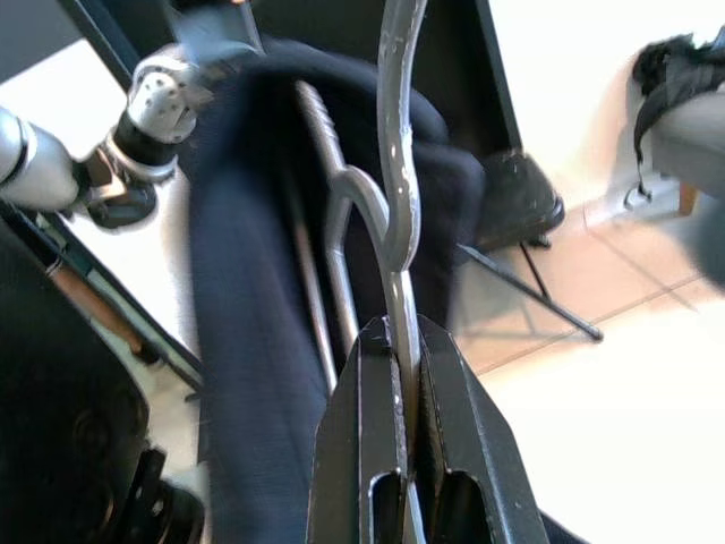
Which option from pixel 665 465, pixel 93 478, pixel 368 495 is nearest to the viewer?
pixel 368 495

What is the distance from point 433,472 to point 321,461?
17mm

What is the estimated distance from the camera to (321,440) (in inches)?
2.78

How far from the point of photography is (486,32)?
1.021 m

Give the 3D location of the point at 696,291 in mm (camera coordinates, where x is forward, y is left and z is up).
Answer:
(1086, -802, -60)

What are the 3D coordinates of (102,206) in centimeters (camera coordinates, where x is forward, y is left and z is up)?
(42.1, 24.0, 5.6)

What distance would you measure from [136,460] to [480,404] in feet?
1.175

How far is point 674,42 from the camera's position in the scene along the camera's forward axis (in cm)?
109.2

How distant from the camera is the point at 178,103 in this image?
0.338 m

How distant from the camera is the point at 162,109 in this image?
343mm

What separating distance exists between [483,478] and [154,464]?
0.381 meters

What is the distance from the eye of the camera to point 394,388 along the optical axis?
76 mm

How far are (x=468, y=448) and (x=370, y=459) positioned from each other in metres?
0.014

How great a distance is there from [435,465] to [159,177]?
408mm

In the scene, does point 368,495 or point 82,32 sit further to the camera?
point 82,32

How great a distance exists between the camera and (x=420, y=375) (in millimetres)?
81

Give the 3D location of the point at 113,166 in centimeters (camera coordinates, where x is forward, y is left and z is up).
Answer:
(40.2, 21.9, 8.9)

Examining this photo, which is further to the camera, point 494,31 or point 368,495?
point 494,31

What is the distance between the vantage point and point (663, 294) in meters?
1.120

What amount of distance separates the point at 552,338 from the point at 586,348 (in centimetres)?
8.5

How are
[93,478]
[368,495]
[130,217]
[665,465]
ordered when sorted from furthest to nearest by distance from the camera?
[665,465], [130,217], [93,478], [368,495]

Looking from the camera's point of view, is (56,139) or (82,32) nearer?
(56,139)

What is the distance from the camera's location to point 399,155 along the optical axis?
0.252ft
